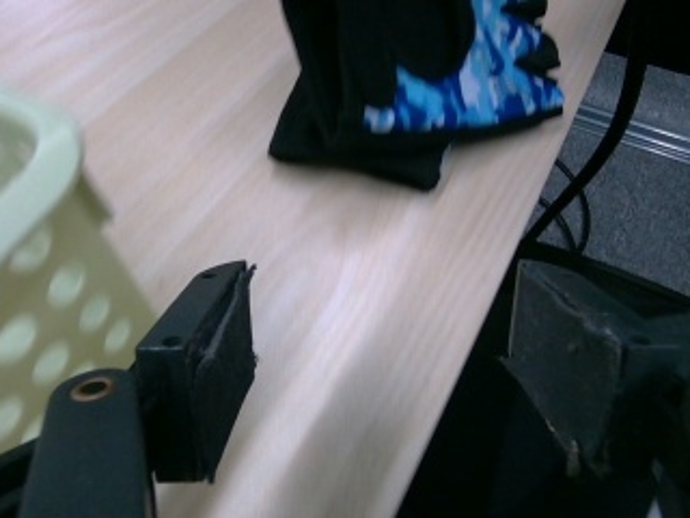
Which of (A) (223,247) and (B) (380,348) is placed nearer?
(B) (380,348)

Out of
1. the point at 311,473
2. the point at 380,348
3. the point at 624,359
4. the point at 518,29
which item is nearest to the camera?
the point at 624,359

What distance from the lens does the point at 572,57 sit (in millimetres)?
236

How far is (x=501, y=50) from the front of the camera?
190mm

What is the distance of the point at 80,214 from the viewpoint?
99 mm

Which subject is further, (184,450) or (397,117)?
(397,117)

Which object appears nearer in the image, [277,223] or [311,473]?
[311,473]

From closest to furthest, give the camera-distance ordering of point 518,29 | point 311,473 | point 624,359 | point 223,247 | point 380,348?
point 624,359, point 311,473, point 380,348, point 223,247, point 518,29

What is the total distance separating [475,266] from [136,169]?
14.2cm

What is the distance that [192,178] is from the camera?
19.1cm

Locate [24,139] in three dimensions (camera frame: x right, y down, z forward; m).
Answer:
(-0.065, -0.024, 0.094)

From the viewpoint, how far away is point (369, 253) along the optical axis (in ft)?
0.561

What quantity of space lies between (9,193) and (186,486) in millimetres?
88

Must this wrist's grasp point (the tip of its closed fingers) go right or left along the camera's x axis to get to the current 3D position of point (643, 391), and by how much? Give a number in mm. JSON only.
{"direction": "right", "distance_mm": 31}

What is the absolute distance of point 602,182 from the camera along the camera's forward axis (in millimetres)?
1155

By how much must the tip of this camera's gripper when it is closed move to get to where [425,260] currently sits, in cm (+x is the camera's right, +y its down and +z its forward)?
(1.9, -0.6, 5.7)

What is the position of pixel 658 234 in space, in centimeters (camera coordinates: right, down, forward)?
(71.1, -5.6, 105.3)

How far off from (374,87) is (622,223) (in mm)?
1111

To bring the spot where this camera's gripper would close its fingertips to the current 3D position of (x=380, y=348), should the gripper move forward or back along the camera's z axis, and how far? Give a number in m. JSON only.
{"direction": "forward", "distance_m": 0.039}

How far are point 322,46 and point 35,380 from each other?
0.426ft

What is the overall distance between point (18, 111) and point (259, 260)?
91mm

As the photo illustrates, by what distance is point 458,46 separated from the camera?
17.3 cm

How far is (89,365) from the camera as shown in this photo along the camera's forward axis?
0.406 feet

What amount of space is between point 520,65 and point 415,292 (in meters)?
0.110

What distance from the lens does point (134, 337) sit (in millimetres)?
131

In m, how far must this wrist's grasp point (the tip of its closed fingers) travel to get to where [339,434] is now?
0.052

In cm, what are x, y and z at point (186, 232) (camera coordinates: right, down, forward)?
(-6.0, -1.0, 17.6)
